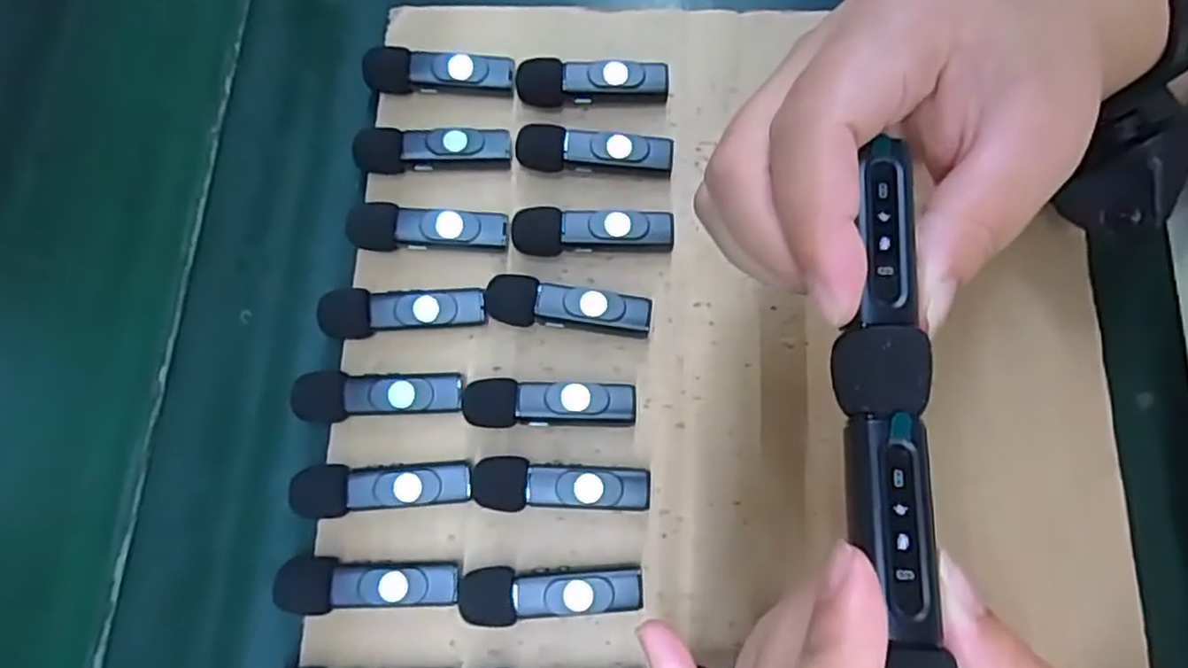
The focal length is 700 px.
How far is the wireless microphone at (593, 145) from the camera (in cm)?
29.4
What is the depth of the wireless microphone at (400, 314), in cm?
27.9
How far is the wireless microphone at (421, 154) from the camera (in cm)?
29.6
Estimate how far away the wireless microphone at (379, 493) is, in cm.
26.2
